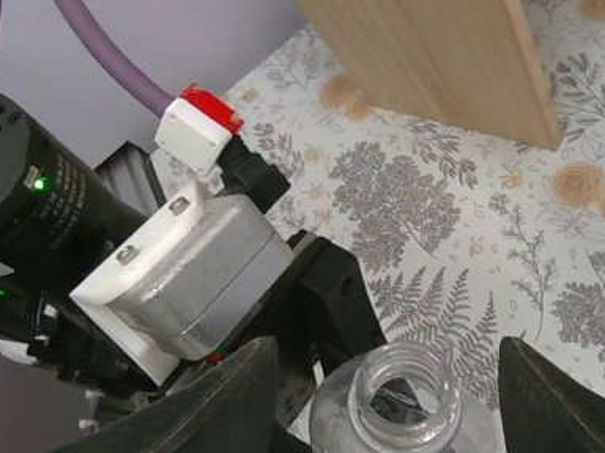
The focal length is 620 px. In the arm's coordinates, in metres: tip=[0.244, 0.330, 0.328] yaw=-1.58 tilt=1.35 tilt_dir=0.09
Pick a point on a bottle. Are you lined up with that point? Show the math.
Bottle: at (404, 444)
Spot straight below the gripper: (434, 384)
Offset right in the image: about -0.008 m
Offset up in the image: about -0.017 m
Image right, in the arm's axes = (cos(yaw), sin(yaw)) = (cos(-1.58), sin(-1.58)) = (-0.009, -1.000)
Image up, in the arm's axes = (-sin(yaw), cos(yaw)) = (1.000, -0.009)
Move = offset right * image right + offset up * image up = -0.008 * (-0.009, -1.000) + (-0.017) * (1.000, -0.009) = (-0.017, 0.008) m
Target = tip + move = (0.244, 0.330) + (-0.017, 0.008) = (0.227, 0.338) m
Distance to move = sqrt((-0.017)^2 + 0.008^2) = 0.019 m
Lined up (within 0.02 m)? 0.019 < 0.02, so yes
